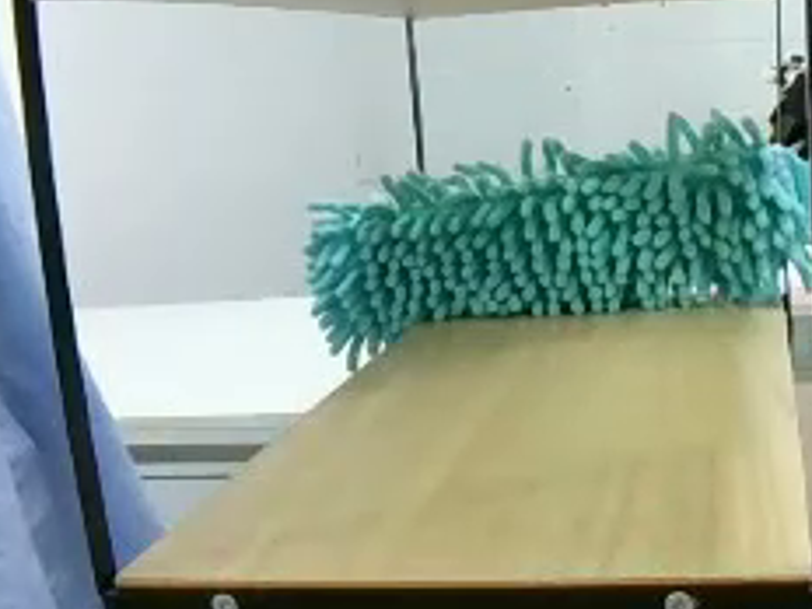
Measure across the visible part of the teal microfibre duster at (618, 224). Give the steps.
Real span ≈ 27.3 cm
Edges: (310, 269), (806, 197)
Apparent span = sqrt((806 - 310)^2 + (269 - 197)^2) = 501 px
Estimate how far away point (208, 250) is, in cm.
243.3
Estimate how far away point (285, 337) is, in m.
1.499
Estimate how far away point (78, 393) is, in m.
0.334
